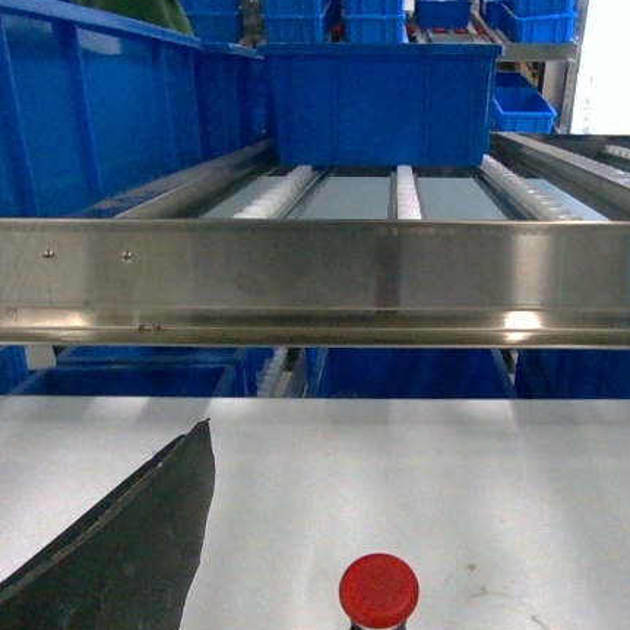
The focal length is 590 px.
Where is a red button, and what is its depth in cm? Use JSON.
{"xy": [377, 583], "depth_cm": 28.3}
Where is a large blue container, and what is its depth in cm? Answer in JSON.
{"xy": [351, 104], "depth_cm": 85.9}
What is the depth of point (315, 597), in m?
0.35
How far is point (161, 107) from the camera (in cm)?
68.7
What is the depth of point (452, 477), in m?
0.44
